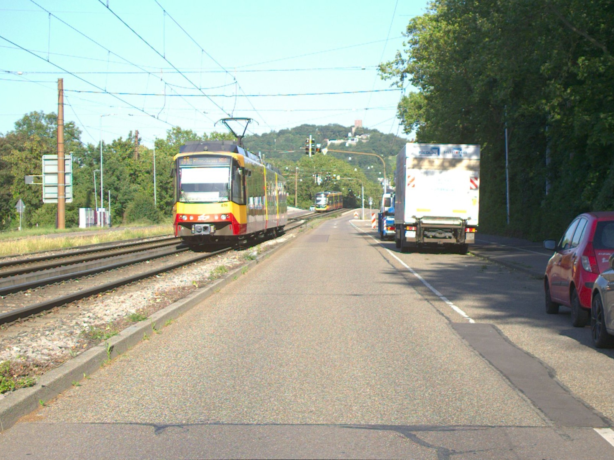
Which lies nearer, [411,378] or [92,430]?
[92,430]

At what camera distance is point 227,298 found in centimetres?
2183

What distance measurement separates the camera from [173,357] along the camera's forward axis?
1326 centimetres

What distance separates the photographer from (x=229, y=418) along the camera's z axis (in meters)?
9.51

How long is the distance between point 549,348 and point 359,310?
5.48 meters

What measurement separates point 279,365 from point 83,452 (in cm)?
474

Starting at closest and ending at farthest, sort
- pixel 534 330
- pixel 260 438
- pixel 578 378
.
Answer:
pixel 260 438
pixel 578 378
pixel 534 330

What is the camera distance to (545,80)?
146 feet

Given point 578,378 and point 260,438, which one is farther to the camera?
point 578,378

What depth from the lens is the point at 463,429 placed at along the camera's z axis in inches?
365

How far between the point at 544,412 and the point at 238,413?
2325 millimetres

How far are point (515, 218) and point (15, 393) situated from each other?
5981cm

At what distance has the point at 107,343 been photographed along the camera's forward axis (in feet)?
43.9

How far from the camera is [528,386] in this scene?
37.3ft

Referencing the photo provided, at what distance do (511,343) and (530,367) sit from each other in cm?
240

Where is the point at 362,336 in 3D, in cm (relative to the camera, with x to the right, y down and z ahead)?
(66, 127, 1572)

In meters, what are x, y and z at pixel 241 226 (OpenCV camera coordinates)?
(-2.24, -0.11, 44.87)

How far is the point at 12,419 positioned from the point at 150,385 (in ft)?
8.02

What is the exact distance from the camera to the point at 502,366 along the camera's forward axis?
1288 cm

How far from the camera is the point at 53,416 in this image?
946cm

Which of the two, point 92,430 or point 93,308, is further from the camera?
point 93,308

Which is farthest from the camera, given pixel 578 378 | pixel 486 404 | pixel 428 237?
pixel 428 237

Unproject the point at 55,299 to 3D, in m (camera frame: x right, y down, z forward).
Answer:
(-4.11, 1.13, 21.43)
